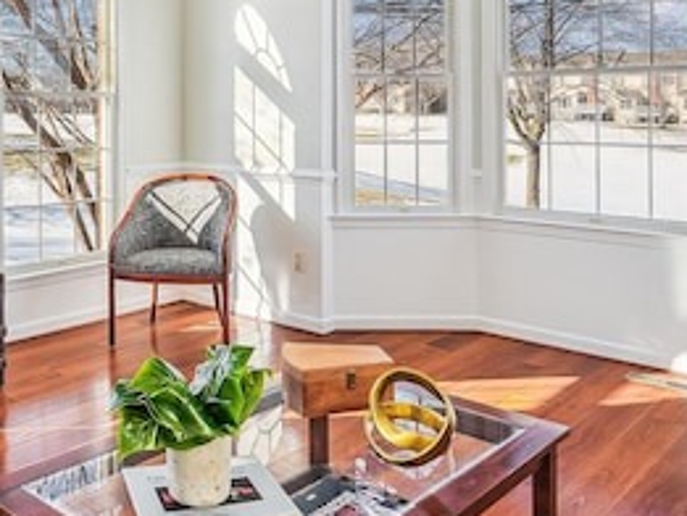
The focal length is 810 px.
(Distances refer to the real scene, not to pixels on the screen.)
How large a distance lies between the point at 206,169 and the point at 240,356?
349 cm

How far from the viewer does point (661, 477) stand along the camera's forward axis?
314cm

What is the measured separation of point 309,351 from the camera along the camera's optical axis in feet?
7.08

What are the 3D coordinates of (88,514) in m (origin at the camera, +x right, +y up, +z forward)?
(-0.51, -0.51, 1.62)

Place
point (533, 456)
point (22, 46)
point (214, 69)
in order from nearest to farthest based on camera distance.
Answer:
point (533, 456) → point (22, 46) → point (214, 69)

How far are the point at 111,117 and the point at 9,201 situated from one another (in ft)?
2.75

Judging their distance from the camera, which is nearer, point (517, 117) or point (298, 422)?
point (298, 422)

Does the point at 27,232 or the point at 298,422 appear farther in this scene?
the point at 27,232

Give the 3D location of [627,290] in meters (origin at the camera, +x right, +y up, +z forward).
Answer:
(1.33, -0.13, 4.43)

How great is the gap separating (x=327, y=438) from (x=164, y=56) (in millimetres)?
3443

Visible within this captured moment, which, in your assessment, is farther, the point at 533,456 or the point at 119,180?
the point at 119,180

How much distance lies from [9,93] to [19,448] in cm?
200

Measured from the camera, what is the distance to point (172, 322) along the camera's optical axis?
4.75 meters

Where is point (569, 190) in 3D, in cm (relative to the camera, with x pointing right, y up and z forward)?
(114, 38, 462)

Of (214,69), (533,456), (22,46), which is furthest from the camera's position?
(214,69)

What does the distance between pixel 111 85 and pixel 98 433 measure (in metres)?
2.28

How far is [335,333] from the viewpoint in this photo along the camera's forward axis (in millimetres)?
4712

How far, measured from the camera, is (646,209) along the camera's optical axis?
4431 millimetres

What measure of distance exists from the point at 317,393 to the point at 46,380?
2087mm

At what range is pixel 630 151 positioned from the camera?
4432 millimetres

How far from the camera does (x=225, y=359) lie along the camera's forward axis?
1.67 meters

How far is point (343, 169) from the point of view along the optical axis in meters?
4.72

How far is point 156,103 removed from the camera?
16.0 ft
